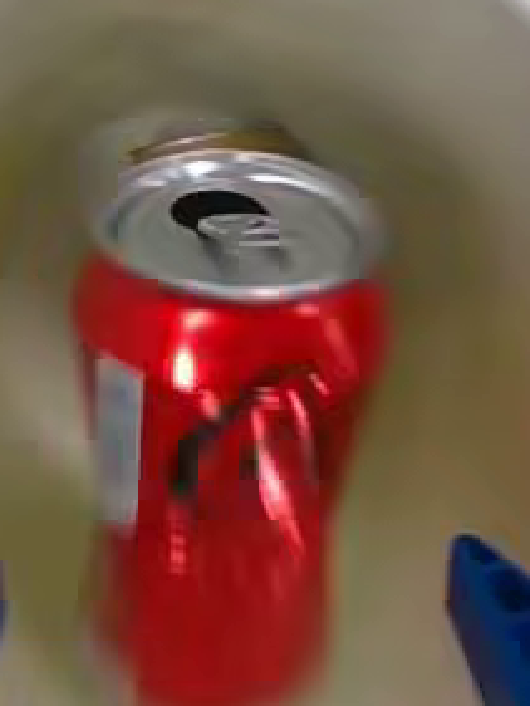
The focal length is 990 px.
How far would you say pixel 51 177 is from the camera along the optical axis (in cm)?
37.7

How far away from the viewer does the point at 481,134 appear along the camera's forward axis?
245 millimetres

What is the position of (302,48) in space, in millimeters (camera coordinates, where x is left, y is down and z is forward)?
(-10, -83, 264)

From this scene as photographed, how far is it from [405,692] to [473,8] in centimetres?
15.7

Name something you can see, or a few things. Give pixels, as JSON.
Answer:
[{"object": "can", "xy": [227, 458]}]

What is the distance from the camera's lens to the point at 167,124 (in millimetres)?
367

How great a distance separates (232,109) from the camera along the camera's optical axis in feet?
1.11

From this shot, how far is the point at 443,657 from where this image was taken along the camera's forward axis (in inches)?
9.63

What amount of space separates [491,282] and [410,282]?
0.05 metres

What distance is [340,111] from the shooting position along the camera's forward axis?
29.7 centimetres

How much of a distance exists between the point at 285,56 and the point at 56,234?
0.497 feet

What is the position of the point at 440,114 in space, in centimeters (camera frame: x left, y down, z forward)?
(-4.5, -6.2, 25.3)

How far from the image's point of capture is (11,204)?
36.0 cm

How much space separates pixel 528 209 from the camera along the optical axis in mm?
245
